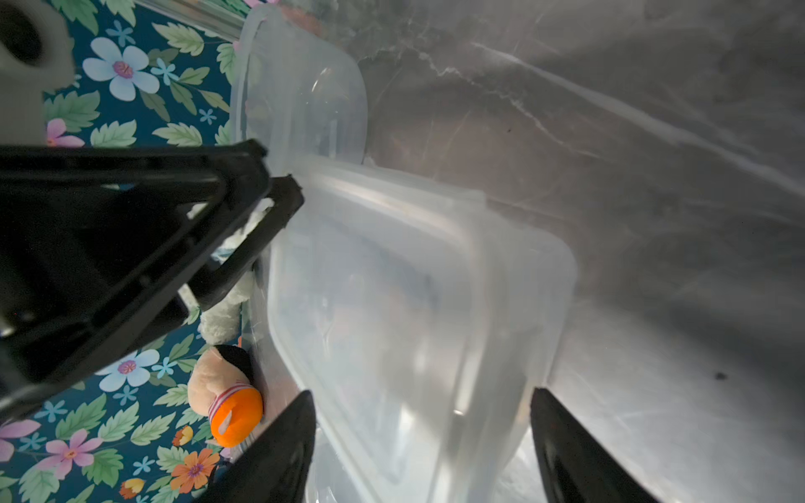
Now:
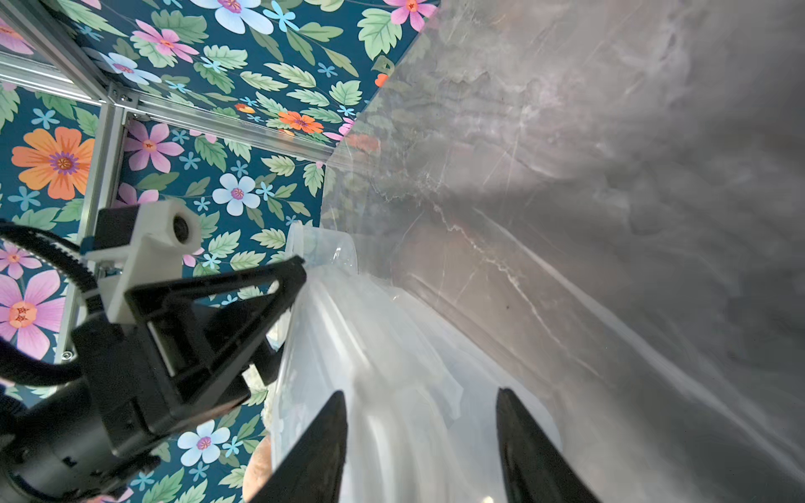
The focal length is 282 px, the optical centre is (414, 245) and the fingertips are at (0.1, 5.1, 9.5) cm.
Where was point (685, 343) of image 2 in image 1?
[679, 103]
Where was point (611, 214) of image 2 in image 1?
[626, 8]
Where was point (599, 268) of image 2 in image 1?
[608, 64]
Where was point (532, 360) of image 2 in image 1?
[533, 169]
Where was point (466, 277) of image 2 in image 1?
[461, 118]
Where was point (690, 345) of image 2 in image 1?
[684, 103]
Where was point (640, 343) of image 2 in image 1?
[640, 116]
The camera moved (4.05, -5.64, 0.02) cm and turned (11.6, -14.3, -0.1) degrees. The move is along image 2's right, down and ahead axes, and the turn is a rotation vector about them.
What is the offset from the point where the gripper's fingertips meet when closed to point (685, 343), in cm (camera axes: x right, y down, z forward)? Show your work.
In image 1: (679, 103)
Lens distortion: small, but non-square pixels can throw off triangulation
Estimated depth ~ 8.3 cm
Right of the camera ~ 8.0 cm
Down from the camera ~ 2.7 cm
Offset = (right, down, depth) - fingertips = (8.0, 2.7, 8.3) - (0.1, 5.1, 9.5) = (7.9, -2.4, -1.2) cm
Between the fingers? no
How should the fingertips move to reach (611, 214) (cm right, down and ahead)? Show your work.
In image 1: (626, 8)
Lens distortion: small
Corrected for the turn = (626, 8) rotated by (-11.6, 14.3, 0.1) degrees = (716, 51)
Shift in y = 51 - 214 = -163 px
Pixels from centre = 51 - 245 = -194 px
Depth = (focal length * move down - pixels from centre * move ahead) / shift = (282 * (-5.64) - (-194) * 0.02) / (-163) = (-1590.48 - (-3.88)) / (-163) = -1586.6 / (-163) = 9.7 cm
Right of the camera = (x - centre x) * depth / focal length = (611 - 414) * 9.7 / 282 = 6.8 cm
Down from the camera = (y - centre y) * depth / focal length = (214 - 245) * 9.7 / 282 = -1.1 cm
Offset = (right, down, depth) - fingertips = (6.8, -1.1, 9.7) - (0.1, 5.1, 9.5) = (6.7, -6.2, 0.2) cm
Between the fingers? no
